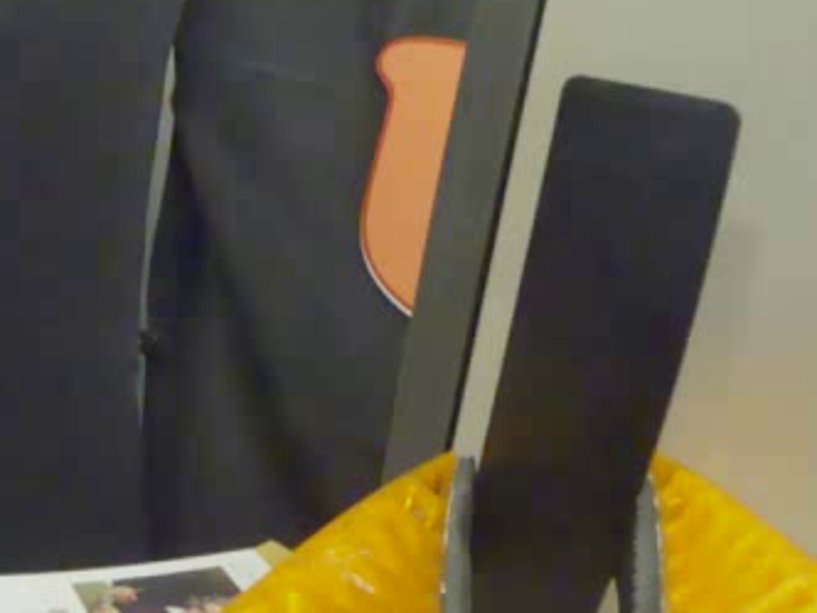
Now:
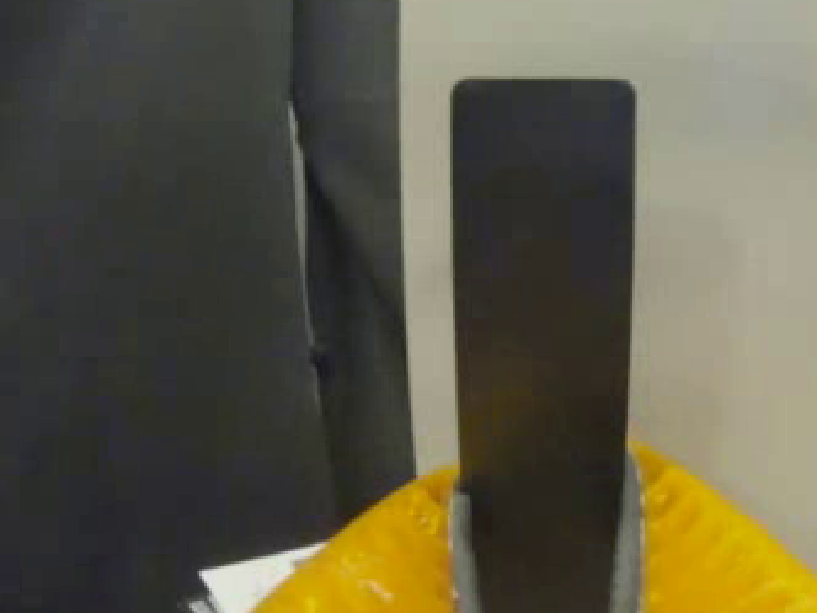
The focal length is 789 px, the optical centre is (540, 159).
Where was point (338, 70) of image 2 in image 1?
[234, 30]
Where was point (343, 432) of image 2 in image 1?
[166, 430]
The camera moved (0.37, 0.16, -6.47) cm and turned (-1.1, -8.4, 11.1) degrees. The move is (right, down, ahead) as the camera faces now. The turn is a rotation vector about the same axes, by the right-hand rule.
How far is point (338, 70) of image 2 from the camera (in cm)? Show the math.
Match in image 1: (234, 30)
Lens distortion: too large to triangulate
Depth ≈ 79.4 cm
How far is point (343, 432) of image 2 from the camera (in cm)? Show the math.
Match in image 1: (166, 430)
Lens distortion: too large to triangulate
Depth ≈ 86.3 cm
